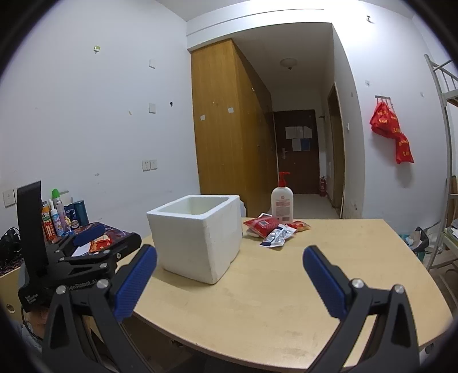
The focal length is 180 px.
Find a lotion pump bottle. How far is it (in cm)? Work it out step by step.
Location: (282, 194)
Edges: (271, 197), (293, 197)
Size in the image = 293 − 271 = 22 px
Real size ≈ 8.0 cm
Distance from the camera = focal length × real size ÷ size in the image = 180 × 8.0 ÷ 22 = 65.5 cm
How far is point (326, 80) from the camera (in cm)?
224.4
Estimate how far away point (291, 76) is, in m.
2.743
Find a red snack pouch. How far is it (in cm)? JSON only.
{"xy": [263, 225], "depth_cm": 54.6}
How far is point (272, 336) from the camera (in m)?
0.204
